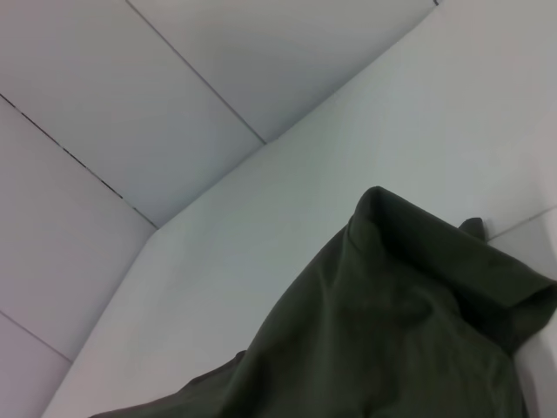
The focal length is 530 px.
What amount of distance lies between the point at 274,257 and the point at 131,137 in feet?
2.043

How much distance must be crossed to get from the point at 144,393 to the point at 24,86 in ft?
2.521

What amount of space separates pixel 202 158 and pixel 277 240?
505 millimetres

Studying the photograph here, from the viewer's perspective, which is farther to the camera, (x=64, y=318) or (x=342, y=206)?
(x=64, y=318)

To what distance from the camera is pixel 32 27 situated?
100.8cm

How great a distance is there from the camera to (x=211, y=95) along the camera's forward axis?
1.001m

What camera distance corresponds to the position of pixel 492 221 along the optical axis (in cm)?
37.1

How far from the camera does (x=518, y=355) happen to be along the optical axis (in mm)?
278

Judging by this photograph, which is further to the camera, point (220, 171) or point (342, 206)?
point (220, 171)

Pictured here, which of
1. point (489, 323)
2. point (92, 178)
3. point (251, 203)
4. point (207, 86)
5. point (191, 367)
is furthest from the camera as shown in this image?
point (92, 178)

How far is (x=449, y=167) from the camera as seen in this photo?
1.527 ft

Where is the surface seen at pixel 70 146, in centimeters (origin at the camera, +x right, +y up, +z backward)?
(-46.8, 14.2, -117.0)

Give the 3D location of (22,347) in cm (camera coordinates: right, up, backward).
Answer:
(-45.3, -23.6, -92.3)

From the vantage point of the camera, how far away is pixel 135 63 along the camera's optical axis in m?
1.001

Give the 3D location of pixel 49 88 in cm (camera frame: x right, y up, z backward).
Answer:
(-47.9, 25.1, -108.8)

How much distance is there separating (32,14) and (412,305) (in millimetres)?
977

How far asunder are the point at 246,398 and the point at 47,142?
3.187 feet

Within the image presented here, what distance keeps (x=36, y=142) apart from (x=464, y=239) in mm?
1063

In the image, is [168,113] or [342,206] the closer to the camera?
[342,206]

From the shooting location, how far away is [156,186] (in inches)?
46.40

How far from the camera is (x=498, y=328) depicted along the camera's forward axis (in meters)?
0.289

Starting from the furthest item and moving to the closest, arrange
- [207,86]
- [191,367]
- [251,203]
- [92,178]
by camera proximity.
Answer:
[92,178]
[207,86]
[251,203]
[191,367]

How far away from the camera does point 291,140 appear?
0.914 meters
